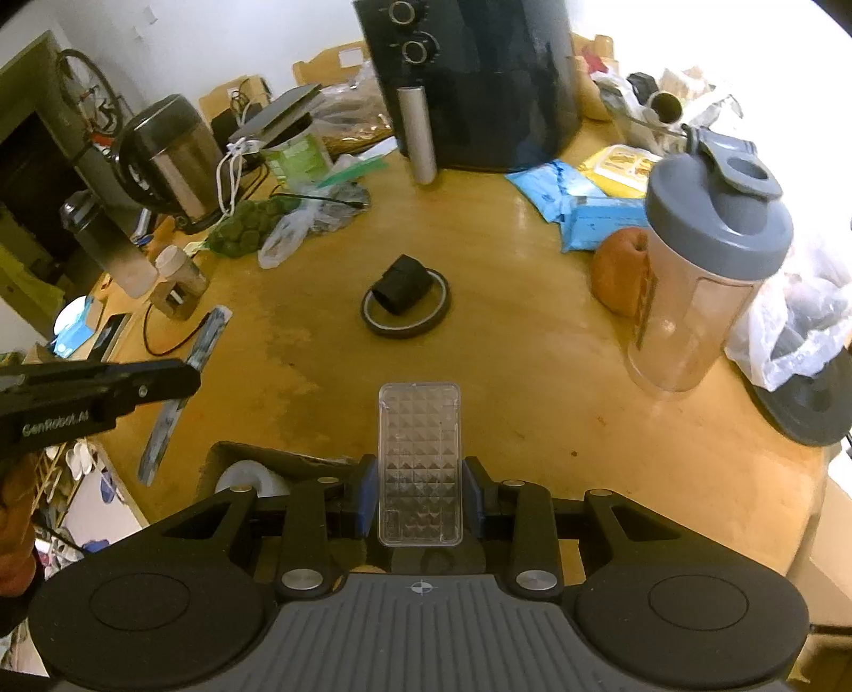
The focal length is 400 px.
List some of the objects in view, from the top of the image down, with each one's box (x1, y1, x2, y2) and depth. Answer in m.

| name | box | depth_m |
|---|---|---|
| black air fryer | [354, 0, 580, 183] | 0.374 |
| white plastic bag | [590, 72, 644, 121] | 0.322 |
| black electric kettle | [112, 94, 222, 233] | 0.516 |
| yellow plastic packet | [577, 145, 661, 199] | 0.379 |
| white plastic bag | [258, 154, 369, 269] | 0.492 |
| blue plastic packet | [505, 160, 606, 223] | 0.415 |
| blue plastic packet | [560, 196, 651, 252] | 0.355 |
| red apple | [591, 227, 648, 317] | 0.289 |
| black cylindrical object | [371, 254, 432, 316] | 0.362 |
| black ring | [361, 268, 452, 339] | 0.364 |
| black smartphone | [87, 312, 130, 362] | 0.534 |

